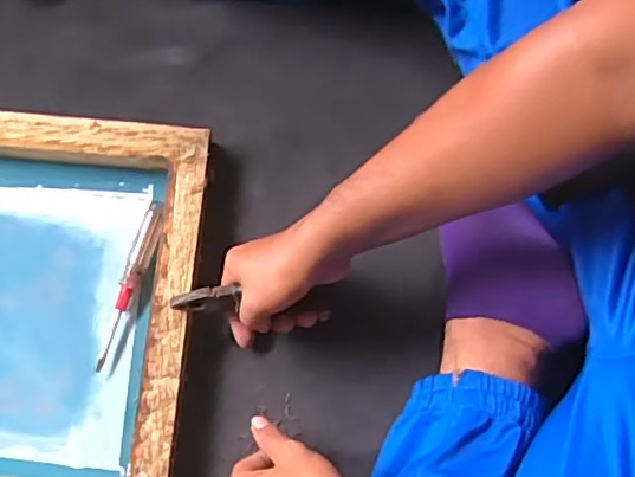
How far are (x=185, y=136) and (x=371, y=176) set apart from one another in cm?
22.0

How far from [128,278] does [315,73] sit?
0.273m

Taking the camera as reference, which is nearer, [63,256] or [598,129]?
[598,129]

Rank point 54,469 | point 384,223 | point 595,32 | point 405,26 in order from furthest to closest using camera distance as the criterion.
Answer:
point 405,26 → point 54,469 → point 384,223 → point 595,32

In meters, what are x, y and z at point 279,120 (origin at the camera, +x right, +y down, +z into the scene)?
(-0.039, -0.118, 0.687)

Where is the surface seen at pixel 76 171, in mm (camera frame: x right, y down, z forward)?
(-242, -68, 666)

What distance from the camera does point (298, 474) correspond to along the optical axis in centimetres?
52.4

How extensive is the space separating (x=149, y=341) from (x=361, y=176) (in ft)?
0.810

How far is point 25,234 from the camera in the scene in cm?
64.6

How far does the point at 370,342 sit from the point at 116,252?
0.846 feet

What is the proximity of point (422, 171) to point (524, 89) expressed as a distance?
0.277ft

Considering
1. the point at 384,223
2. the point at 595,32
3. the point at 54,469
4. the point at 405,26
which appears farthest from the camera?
the point at 405,26

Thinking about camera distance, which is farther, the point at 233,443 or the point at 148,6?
the point at 148,6

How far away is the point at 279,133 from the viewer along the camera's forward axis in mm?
684

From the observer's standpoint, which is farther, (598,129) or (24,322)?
(24,322)

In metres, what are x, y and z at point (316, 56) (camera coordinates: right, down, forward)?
(-0.003, -0.181, 0.690)

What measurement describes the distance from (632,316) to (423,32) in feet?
1.032

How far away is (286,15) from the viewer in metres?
0.702

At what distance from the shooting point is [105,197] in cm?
66.4

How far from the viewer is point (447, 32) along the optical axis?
2.007ft

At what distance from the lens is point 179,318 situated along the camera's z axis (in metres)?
0.608

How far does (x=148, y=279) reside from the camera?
2.093 feet

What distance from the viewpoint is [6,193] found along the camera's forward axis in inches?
25.88
